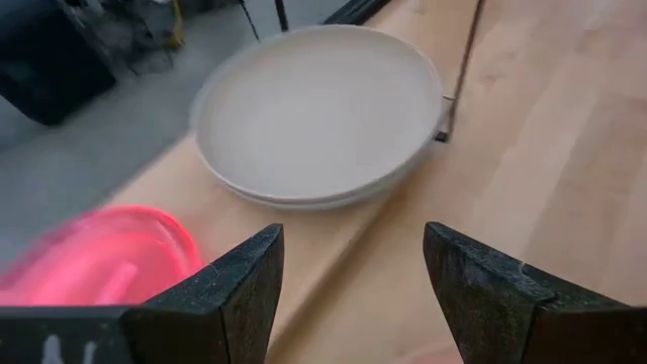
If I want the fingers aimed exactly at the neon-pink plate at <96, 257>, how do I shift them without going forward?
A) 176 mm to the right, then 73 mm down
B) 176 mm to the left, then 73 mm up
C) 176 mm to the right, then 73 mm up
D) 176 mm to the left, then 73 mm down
D

